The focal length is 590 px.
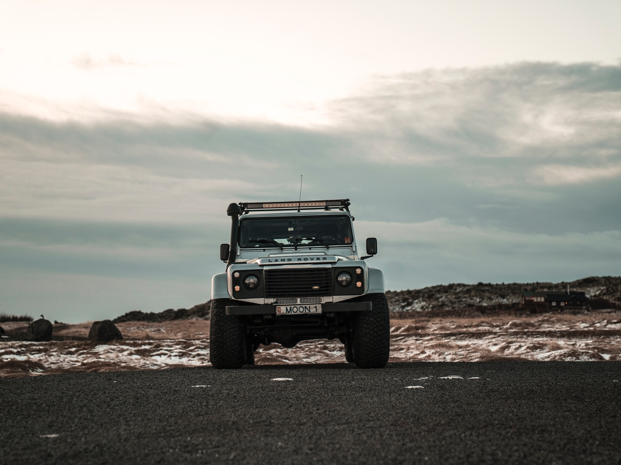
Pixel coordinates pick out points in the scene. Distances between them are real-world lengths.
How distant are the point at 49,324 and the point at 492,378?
802 inches

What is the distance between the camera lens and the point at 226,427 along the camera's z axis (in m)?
4.82

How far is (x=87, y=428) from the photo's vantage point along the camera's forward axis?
4.91 m

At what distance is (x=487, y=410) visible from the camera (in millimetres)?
5363

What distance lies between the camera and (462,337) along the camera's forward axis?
21.7 meters

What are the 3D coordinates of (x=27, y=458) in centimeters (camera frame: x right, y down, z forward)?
(-191, 153, 395)

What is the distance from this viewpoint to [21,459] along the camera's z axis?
12.9ft

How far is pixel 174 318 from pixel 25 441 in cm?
5919

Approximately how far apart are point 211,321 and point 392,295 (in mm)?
58886

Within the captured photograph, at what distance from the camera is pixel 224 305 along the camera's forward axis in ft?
32.9

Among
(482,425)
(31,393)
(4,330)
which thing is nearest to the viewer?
(482,425)

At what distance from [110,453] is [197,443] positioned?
0.61 meters

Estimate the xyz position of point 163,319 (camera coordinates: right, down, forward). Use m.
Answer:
(-15.23, 8.99, 60.56)

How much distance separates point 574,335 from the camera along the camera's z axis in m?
19.5

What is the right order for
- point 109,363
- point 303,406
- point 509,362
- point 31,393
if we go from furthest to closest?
point 109,363 → point 509,362 → point 31,393 → point 303,406

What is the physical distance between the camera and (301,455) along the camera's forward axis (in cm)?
391

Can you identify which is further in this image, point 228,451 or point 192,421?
point 192,421

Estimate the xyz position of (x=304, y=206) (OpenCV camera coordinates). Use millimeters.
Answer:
(-109, -507, 11570)

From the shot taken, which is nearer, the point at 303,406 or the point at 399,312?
the point at 303,406

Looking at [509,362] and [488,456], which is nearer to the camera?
[488,456]

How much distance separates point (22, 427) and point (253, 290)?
4.98 metres

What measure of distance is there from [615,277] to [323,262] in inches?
2607

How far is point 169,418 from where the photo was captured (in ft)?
17.1
